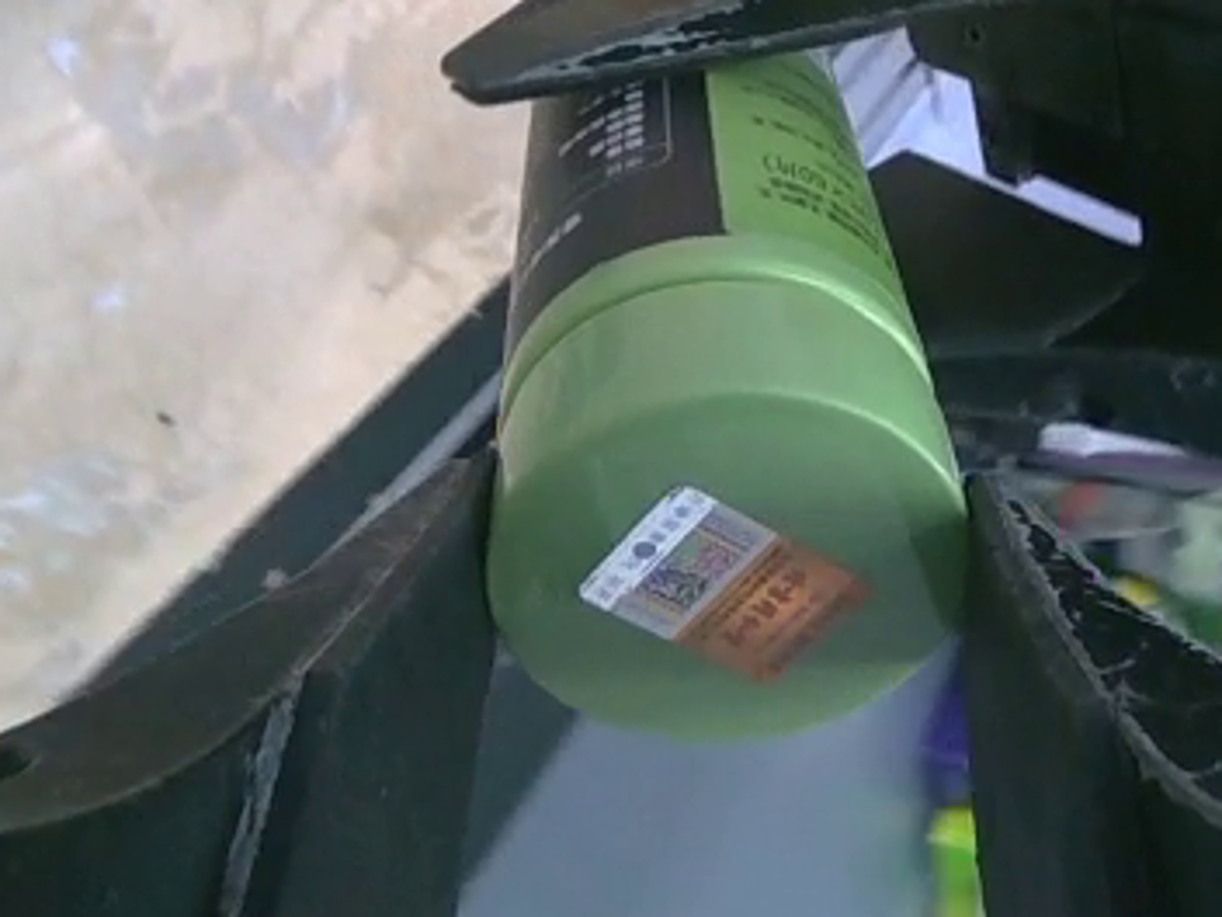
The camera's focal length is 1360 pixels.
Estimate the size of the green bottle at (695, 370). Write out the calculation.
Real span ≈ 8.2 cm
Endpoints: (646, 80), (758, 734)
Span in the image = √((758 − 646)² + (734 − 80)²) = 664 px
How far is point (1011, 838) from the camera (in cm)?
10.7
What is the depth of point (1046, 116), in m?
0.220
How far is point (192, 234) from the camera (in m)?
0.319
